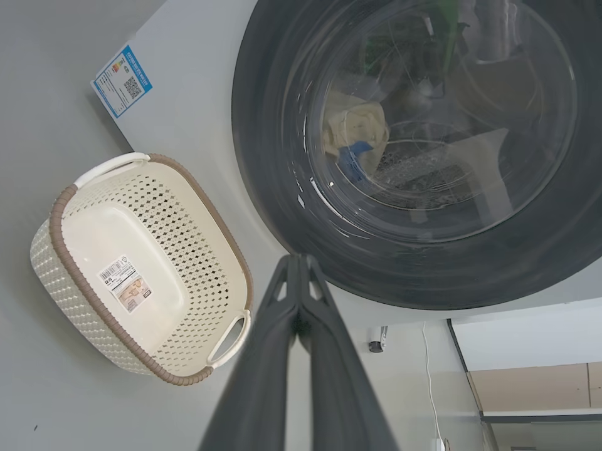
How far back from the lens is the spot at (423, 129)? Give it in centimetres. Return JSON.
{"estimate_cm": 42.4}

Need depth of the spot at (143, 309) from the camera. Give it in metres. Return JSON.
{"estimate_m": 0.474}

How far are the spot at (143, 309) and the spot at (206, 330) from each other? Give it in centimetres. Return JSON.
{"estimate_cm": 10.4}

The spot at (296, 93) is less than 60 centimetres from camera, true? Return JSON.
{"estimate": true}

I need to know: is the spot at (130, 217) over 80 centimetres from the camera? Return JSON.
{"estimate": false}

